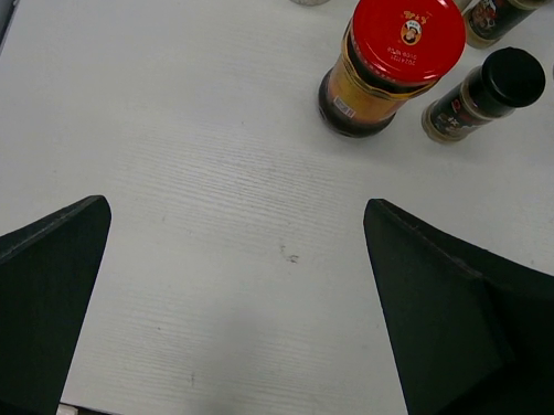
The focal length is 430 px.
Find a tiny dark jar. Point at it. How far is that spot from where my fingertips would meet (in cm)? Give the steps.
Where the fingertips would meet: pixel (236, 206), depth ≈ 14.9 cm
Tiny dark jar: pixel (508, 83), depth ≈ 26.8 cm
Forward = object depth - fingertip depth = 26.8 - 14.9 = 11.9 cm
Right of the fingertips ≈ 16.6 cm
Down from the fingertips ≈ -6.3 cm
Distance = √(forward² + right² + down²) = √(11.9² + 16.6² + (-6.3)²) = 21.4 cm
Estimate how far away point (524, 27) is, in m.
0.39
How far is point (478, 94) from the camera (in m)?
0.28
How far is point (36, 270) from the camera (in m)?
0.10
